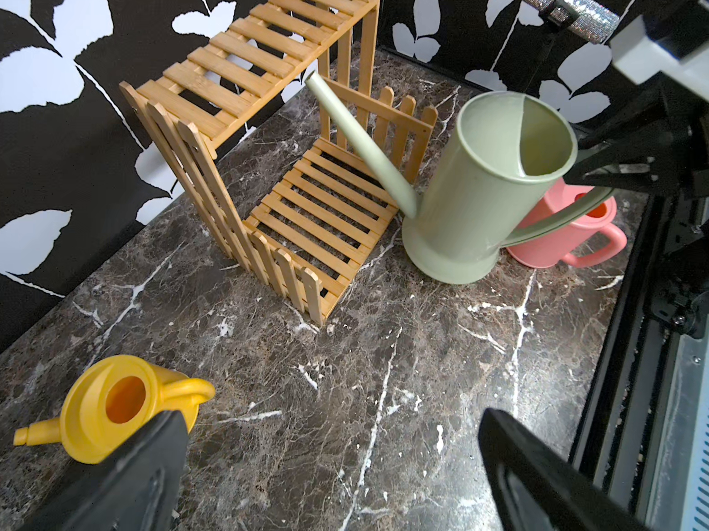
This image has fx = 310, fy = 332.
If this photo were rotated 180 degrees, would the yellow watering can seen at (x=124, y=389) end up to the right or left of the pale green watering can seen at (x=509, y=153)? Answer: right
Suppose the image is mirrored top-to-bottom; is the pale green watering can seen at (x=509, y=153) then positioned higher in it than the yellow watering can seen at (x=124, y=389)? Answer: no
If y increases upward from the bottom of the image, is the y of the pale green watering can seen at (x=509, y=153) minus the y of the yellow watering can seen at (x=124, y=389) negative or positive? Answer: positive
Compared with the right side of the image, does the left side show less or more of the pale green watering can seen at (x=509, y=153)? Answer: less
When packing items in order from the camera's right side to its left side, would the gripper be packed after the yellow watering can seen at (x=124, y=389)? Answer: no
